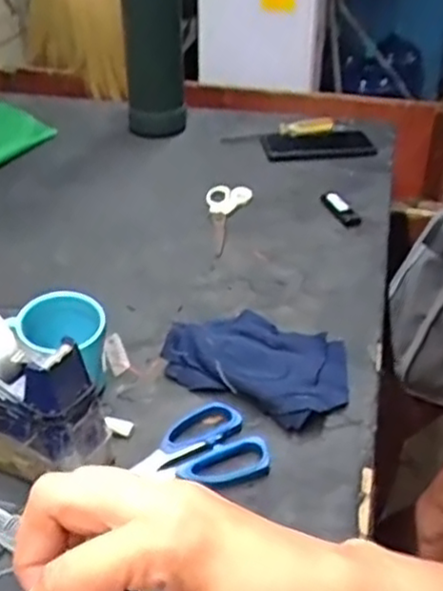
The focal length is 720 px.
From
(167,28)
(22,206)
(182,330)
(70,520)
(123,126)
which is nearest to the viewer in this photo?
(70,520)

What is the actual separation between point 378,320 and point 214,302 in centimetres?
17.4

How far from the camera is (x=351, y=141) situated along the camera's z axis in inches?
43.08

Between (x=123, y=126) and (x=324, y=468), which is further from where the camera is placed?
(x=123, y=126)

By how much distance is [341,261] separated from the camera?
2.712 feet

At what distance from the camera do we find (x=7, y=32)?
2.301m

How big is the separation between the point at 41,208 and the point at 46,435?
43.0cm

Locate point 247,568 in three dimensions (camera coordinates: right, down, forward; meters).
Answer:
(0.008, 0.083, 0.215)

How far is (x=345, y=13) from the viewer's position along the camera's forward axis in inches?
104.21

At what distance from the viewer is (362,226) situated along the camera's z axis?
91.0cm

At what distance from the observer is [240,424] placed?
612 mm

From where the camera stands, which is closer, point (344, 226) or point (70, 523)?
point (70, 523)

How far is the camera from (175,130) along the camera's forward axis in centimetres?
114.2

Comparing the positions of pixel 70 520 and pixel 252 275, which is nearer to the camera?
pixel 70 520

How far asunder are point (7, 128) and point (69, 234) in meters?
0.344

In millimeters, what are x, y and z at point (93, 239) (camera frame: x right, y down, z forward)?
(-155, -68, 872)

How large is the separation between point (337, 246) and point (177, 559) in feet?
2.246

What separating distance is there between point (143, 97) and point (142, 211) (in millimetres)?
288

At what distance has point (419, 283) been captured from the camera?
83.4 centimetres

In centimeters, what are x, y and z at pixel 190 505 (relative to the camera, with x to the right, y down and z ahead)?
(-1.0, 6.6, 22.2)

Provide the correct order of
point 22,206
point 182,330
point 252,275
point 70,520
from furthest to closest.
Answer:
point 22,206 → point 252,275 → point 182,330 → point 70,520

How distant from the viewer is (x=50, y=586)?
0.217 metres

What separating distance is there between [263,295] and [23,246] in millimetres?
299
